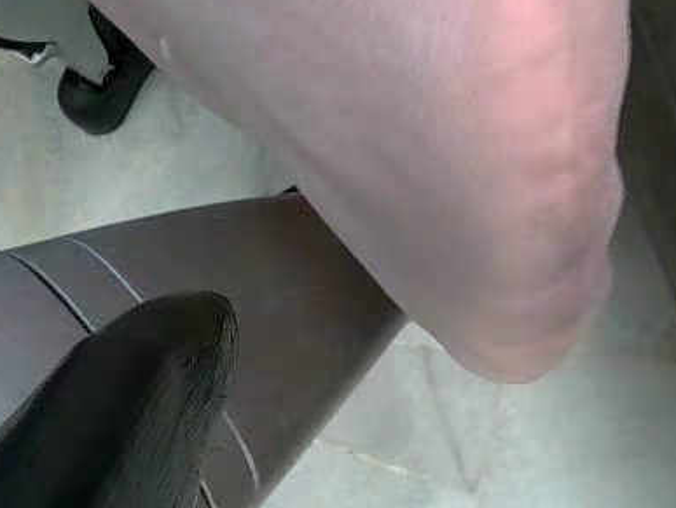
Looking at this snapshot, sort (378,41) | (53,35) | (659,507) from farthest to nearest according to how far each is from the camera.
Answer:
(659,507)
(53,35)
(378,41)

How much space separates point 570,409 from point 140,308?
60.9cm

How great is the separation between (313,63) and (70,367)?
50 mm

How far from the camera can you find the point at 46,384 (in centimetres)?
7.8

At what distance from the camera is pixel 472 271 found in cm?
11.4

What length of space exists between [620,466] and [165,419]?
2.122ft

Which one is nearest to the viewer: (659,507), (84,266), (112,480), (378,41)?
(112,480)

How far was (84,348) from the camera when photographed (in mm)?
84

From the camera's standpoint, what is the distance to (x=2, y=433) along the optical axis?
0.07 meters

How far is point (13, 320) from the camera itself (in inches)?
5.86

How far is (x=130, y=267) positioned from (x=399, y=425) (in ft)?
1.73

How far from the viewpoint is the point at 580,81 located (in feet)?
0.29

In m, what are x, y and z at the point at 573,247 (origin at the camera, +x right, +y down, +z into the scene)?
(0.036, -0.001, 0.105)

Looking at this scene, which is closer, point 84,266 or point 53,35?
point 84,266

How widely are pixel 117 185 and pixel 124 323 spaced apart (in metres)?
0.66

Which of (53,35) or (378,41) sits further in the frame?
(53,35)

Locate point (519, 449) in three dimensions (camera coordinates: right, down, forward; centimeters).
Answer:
(17.1, 18.3, 64.9)

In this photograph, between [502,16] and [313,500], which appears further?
[313,500]

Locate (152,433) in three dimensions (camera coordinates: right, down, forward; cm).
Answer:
(-1.9, 1.8, 7.4)

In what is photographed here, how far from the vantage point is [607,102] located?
9.3 centimetres

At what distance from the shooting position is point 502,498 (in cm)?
65.4

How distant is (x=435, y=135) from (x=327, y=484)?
2.095ft

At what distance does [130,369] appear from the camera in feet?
0.25
